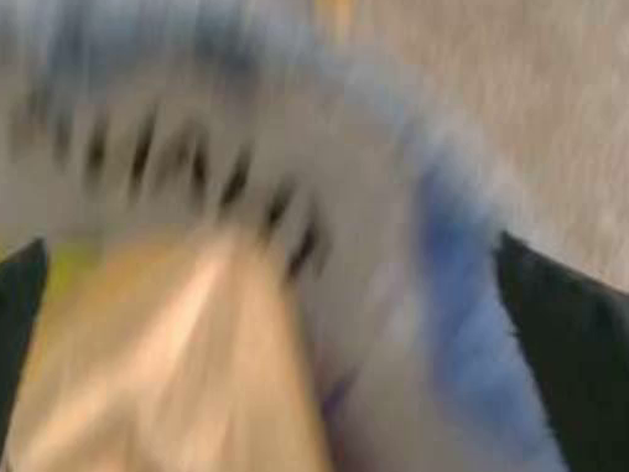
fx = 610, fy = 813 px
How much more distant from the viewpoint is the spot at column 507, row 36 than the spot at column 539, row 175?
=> about 10.9 centimetres
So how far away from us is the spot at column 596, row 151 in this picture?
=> about 66.9 centimetres
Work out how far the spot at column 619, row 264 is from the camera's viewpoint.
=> about 60.1 centimetres
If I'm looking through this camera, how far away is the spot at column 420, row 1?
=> about 81.4 centimetres
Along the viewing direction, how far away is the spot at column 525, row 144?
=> about 68.1 centimetres
